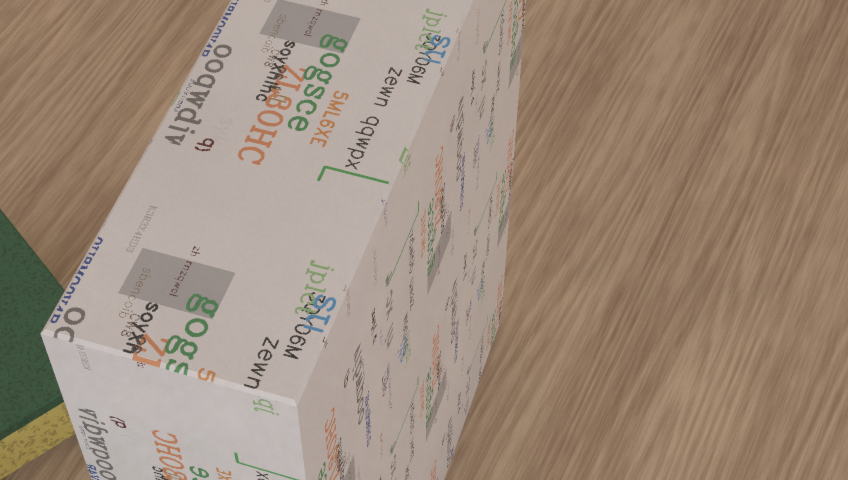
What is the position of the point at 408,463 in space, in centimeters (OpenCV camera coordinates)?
(-0.4, 6.0, 41.3)

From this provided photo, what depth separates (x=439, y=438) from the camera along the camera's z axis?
457 millimetres

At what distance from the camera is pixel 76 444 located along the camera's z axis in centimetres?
49.9

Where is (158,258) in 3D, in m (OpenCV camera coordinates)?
(-0.051, 0.004, 0.294)

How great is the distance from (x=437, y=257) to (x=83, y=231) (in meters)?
0.216

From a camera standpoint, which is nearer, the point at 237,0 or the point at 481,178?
the point at 237,0

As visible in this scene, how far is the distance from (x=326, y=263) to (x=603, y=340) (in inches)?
9.68

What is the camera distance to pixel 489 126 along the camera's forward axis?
15.84 inches

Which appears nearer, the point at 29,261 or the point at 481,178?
the point at 481,178

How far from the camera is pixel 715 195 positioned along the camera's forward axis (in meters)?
0.563

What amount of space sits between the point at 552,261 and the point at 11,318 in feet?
0.612

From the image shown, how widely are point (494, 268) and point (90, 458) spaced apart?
0.187 m

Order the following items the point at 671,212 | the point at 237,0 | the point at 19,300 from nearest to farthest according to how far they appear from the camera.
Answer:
the point at 237,0 < the point at 19,300 < the point at 671,212

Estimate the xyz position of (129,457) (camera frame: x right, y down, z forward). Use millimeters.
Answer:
(-60, 45, 315)

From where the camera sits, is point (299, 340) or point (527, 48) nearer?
point (299, 340)

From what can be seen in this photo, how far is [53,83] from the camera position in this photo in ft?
1.953

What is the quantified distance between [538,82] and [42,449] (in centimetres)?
23.5

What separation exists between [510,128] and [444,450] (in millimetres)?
105

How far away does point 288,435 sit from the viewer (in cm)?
28.5

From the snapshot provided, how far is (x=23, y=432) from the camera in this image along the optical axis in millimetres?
480

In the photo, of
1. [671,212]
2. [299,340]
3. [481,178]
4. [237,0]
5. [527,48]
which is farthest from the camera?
[527,48]

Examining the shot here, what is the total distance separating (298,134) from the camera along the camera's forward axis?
0.313 metres

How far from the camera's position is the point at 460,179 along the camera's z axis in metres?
0.380
